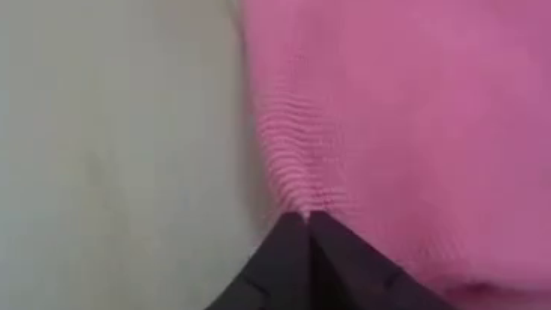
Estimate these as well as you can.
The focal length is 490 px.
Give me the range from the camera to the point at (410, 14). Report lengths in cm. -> It's 15 centimetres away.
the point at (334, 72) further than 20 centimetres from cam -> No.
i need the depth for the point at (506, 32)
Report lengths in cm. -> It's about 15 centimetres away.
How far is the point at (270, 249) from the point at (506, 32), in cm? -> Around 11 centimetres, point to point.
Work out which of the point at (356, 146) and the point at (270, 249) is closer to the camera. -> The point at (270, 249) is the nearer one.
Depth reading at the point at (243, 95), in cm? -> The camera is 14 centimetres from the point at (243, 95).
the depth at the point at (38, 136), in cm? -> It's 12 centimetres away.
